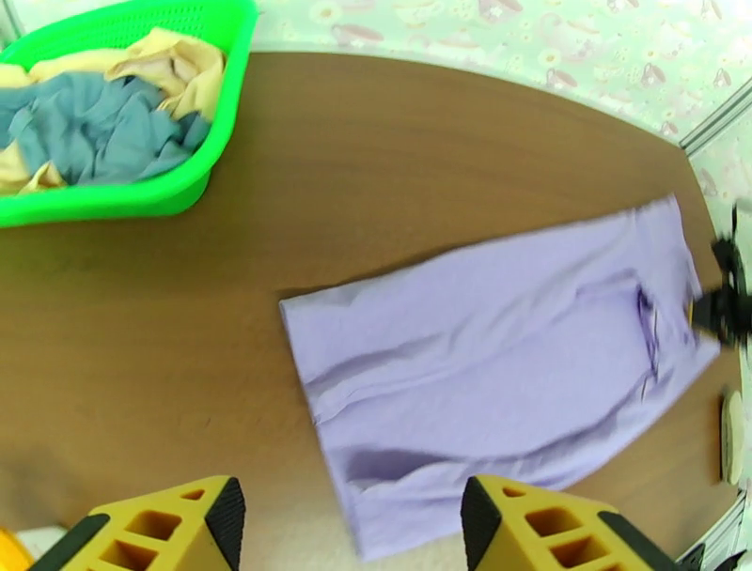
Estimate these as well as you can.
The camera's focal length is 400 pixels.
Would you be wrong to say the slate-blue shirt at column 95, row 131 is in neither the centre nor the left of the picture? yes
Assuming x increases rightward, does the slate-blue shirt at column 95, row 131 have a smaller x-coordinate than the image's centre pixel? yes
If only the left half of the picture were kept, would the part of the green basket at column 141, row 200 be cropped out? no
